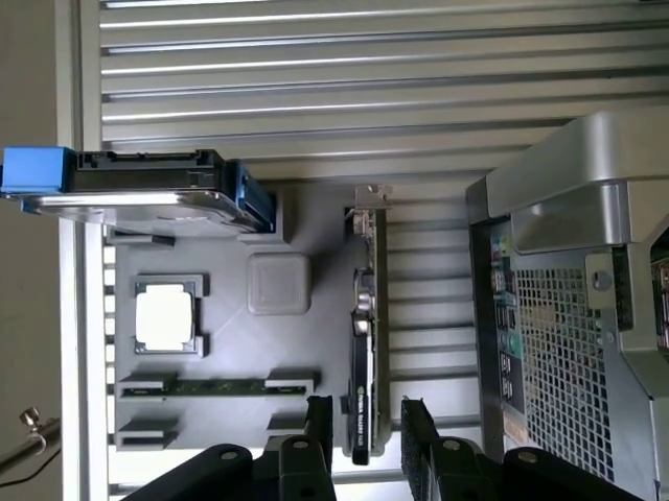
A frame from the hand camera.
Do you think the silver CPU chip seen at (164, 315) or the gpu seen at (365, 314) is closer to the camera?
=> The gpu
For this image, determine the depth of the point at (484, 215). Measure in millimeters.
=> 290 millimeters
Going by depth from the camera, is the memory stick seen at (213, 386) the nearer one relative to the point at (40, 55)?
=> Yep
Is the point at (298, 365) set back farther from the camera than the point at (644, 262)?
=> Yep
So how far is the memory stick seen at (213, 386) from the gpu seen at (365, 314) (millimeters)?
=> 139 millimeters
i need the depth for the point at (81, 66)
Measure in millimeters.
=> 352 millimeters
